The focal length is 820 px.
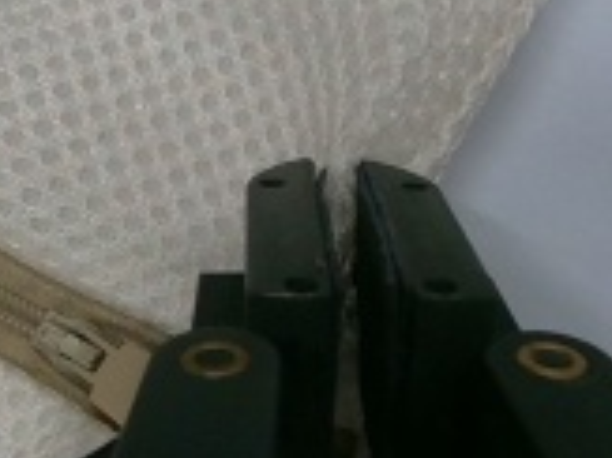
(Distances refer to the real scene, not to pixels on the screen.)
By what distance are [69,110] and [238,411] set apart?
0.225ft

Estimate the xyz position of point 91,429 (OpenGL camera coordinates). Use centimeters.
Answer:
(-2.8, -2.6, -10.6)

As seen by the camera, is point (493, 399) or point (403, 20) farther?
point (403, 20)

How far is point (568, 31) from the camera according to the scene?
13.8cm

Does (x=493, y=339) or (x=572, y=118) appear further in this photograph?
(x=572, y=118)

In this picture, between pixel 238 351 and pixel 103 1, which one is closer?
pixel 238 351

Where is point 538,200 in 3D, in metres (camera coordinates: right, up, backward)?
(0.037, 0.005, -0.133)

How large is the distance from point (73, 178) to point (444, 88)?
5.4cm

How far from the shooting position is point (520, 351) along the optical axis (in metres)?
0.070

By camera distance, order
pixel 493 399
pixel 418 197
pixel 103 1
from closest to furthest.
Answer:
pixel 493 399 → pixel 418 197 → pixel 103 1

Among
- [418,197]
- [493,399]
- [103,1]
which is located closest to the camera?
[493,399]

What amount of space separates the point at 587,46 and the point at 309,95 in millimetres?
53

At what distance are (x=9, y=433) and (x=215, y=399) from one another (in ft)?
0.177

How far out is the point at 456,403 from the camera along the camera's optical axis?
7.6 centimetres

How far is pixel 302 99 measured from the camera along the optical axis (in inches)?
4.65

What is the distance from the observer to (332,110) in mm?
116

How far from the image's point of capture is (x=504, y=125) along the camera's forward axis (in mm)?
131

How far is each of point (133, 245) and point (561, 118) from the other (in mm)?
73

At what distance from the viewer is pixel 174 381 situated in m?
0.065

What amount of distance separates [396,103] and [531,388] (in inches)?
2.24

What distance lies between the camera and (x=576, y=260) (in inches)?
5.11

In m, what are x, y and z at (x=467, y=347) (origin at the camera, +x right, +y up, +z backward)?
(0.014, -0.011, -0.074)

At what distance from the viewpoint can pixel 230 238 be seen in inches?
4.42
